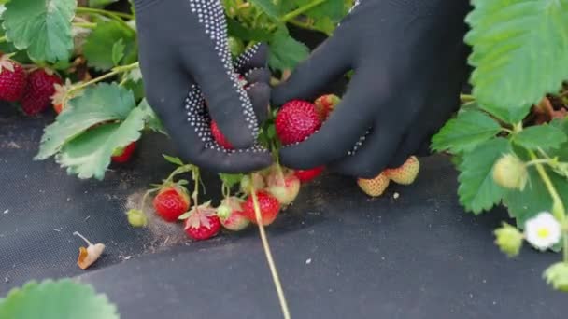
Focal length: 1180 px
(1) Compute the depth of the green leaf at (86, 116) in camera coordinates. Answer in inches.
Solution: 30.5 inches
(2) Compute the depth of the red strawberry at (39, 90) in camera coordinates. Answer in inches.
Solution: 34.0 inches
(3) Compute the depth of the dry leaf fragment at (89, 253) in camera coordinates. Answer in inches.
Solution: 29.4 inches
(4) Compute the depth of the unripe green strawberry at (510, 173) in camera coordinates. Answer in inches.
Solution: 25.7 inches
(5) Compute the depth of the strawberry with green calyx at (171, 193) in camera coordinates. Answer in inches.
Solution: 30.1 inches
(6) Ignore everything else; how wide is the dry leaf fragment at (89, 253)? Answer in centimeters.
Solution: 1.7 centimeters
